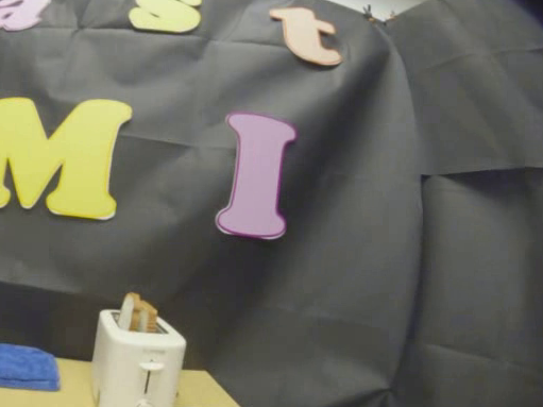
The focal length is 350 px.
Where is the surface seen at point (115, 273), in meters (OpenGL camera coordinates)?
(-0.315, -0.159, -0.624)

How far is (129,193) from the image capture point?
2.186 ft

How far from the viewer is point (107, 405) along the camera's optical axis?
391mm

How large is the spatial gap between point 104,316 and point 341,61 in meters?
0.921

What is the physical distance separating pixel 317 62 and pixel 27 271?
91.7cm

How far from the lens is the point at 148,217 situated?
0.665m

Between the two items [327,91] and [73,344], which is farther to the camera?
[327,91]

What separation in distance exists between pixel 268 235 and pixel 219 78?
44.7cm

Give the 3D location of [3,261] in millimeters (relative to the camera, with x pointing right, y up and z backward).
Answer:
(-547, -119, -534)

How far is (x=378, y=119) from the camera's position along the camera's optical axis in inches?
32.01

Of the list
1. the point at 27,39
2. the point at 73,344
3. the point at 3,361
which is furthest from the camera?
the point at 27,39

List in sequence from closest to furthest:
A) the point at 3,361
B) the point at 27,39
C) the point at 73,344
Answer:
the point at 3,361 < the point at 73,344 < the point at 27,39

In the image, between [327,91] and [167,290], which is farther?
[327,91]

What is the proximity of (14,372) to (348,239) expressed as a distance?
0.750 metres

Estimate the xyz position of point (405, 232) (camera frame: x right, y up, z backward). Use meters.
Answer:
(0.314, -0.053, -0.740)

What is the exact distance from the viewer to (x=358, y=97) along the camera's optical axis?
82.5 cm

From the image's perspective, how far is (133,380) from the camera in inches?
16.04

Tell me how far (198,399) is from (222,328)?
0.194 meters

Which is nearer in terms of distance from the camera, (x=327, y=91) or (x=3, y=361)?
(x=3, y=361)

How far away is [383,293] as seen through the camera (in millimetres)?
708

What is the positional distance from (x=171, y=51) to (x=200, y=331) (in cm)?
78.7

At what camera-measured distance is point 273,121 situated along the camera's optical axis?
2.418 feet

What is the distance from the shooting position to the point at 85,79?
69.4cm
